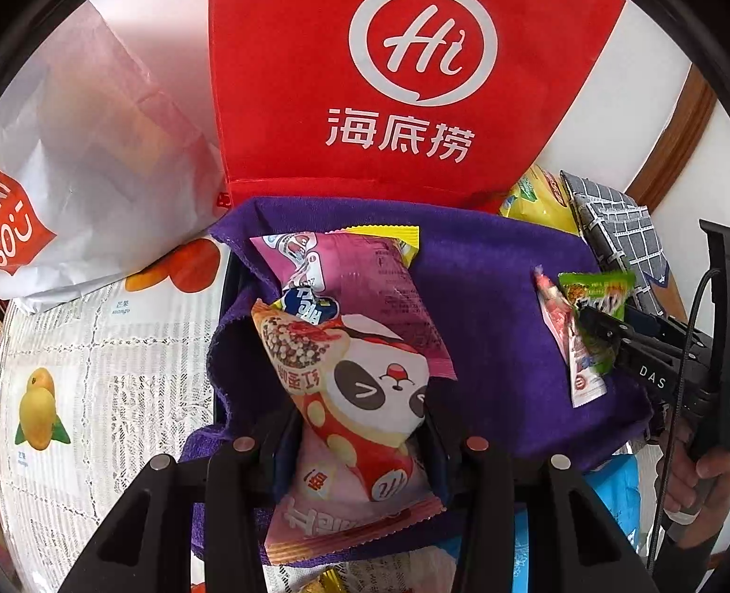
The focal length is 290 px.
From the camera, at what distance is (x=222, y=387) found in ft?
0.347

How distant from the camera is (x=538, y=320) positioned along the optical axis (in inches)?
8.37

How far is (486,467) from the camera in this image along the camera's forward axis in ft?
0.200

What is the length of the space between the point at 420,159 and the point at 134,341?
0.746ft

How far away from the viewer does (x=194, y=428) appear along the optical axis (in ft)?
0.427

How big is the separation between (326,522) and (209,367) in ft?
0.260

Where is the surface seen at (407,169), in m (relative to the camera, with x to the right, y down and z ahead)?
(0.029, -0.088, 0.185)

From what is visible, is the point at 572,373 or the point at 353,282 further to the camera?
the point at 572,373

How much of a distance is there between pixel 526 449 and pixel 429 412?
0.128 meters

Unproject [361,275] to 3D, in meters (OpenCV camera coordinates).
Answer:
(-0.002, -0.009, 0.126)

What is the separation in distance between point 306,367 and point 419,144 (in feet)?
0.512

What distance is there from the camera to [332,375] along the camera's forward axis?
8.3 cm

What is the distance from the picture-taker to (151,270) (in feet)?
0.575

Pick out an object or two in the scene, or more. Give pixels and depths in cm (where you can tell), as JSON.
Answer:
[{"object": "fruit-print tablecloth", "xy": [80, 365]}, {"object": "pink packet", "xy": [363, 276], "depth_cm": 12.7}, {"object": "red Hi bag", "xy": [410, 83], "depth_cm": 13.1}, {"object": "green packet", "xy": [596, 295], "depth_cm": 18.0}, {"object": "white bag", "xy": [94, 144]}, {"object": "panda snack packet", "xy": [363, 393], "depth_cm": 8.1}]

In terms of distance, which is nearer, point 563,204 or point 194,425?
point 194,425

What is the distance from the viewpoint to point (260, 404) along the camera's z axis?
0.419 ft

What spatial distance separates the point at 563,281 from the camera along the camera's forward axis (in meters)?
0.209

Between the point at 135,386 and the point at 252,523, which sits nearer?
the point at 252,523
